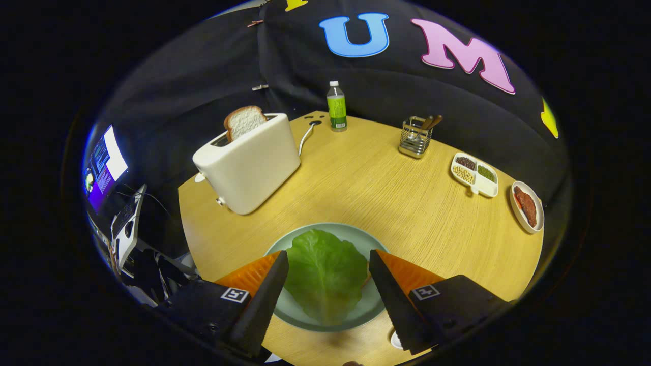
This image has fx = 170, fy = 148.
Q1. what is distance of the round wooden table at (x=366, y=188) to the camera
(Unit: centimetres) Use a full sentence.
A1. The distance between the lens and the round wooden table at (x=366, y=188) is 36.7 cm.

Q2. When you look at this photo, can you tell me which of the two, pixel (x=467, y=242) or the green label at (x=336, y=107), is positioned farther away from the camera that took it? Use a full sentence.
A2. For pixel (x=467, y=242) versus the green label at (x=336, y=107), the deeper object is the green label at (x=336, y=107).

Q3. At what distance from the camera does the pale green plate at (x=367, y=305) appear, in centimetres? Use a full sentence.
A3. The z-distance from the camera to the pale green plate at (x=367, y=305) is 17.6 cm.

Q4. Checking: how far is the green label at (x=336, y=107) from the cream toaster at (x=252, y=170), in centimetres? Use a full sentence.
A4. The Euclidean distance from the green label at (x=336, y=107) to the cream toaster at (x=252, y=170) measures 38.7 cm.

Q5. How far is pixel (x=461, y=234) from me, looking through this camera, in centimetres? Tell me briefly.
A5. Pixel (x=461, y=234) appears at a camera distance of 24.0 cm.

